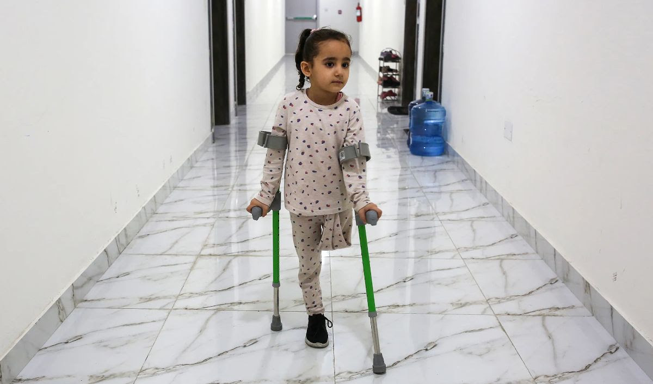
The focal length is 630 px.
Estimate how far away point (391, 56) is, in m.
8.633
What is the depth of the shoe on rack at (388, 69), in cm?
886.7
